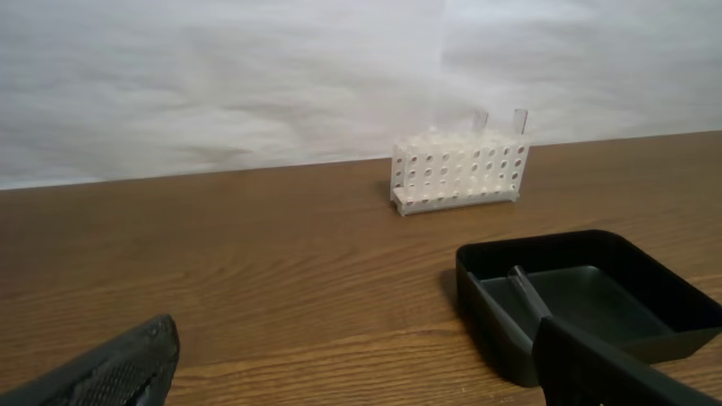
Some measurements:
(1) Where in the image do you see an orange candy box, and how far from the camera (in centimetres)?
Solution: This image doesn't seem to have an orange candy box in it.
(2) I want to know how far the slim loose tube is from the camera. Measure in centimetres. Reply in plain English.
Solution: The slim loose tube lies at roughly 35 centimeters from the camera.
